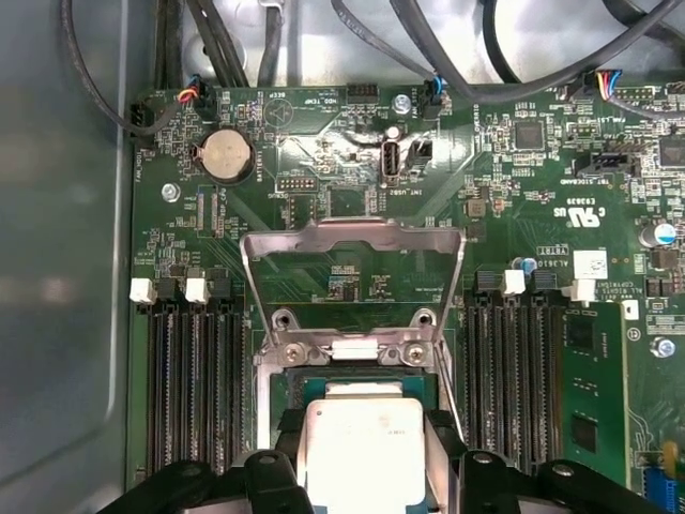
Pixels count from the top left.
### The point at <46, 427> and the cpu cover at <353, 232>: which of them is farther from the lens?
The cpu cover at <353, 232>.

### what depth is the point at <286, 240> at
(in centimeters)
16.7 cm.

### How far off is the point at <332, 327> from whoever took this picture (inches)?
6.6 in.

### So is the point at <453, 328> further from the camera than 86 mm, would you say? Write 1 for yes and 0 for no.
1

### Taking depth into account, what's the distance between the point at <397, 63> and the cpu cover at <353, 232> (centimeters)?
8.2 cm.

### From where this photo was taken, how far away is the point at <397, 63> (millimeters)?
188 mm.

